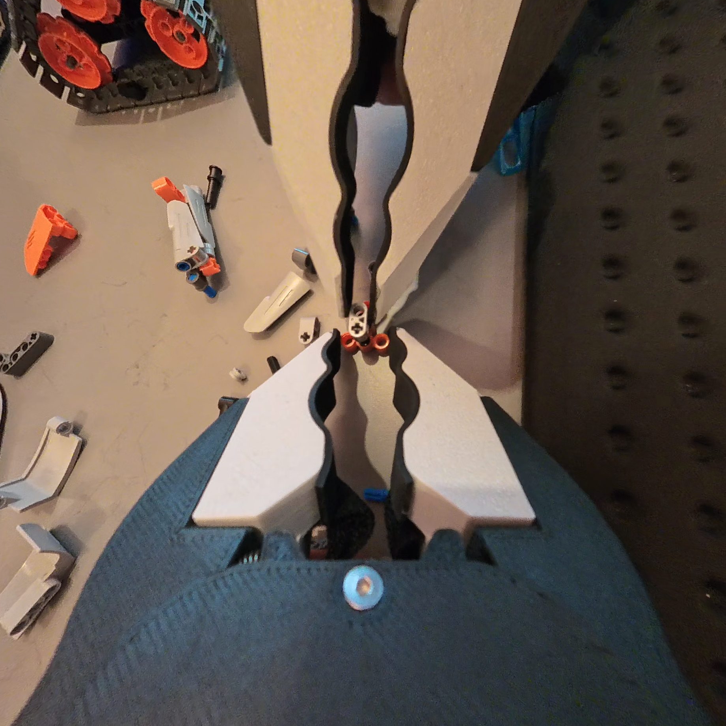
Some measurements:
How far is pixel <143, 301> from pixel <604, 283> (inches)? 9.1 in.
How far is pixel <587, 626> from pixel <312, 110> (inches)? 5.1 in.
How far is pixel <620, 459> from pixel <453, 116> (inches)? 4.7 in.
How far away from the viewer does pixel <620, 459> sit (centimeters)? 10.7 cm.
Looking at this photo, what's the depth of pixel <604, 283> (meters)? 0.122 m.
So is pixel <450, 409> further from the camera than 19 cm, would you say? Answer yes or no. No.
